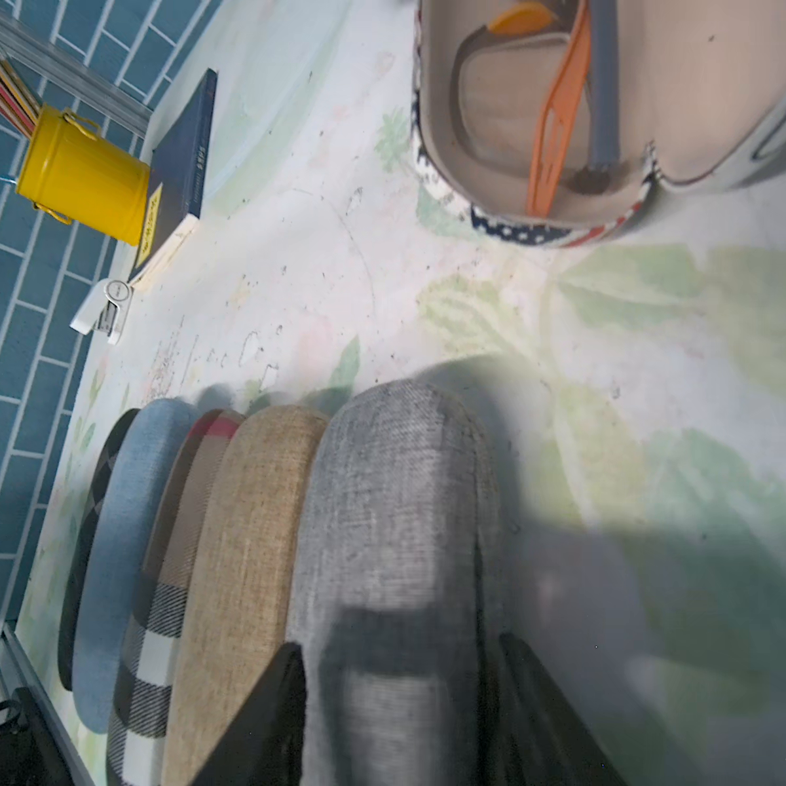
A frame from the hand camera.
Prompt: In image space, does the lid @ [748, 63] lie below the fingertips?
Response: No.

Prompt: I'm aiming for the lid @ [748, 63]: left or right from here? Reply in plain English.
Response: Relative to my fingers, the lid @ [748, 63] is on my right.

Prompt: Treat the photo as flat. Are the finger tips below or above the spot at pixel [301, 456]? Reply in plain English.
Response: In the photo, the finger tips are below the spot at pixel [301, 456].

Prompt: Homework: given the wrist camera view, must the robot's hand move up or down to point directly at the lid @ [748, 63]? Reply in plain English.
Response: In image space, the end effector points at the lid @ [748, 63] after moving up.

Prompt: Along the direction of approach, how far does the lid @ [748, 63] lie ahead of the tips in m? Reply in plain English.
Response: The fingertips would come level with the lid @ [748, 63] after a forward move of 0.039 m.

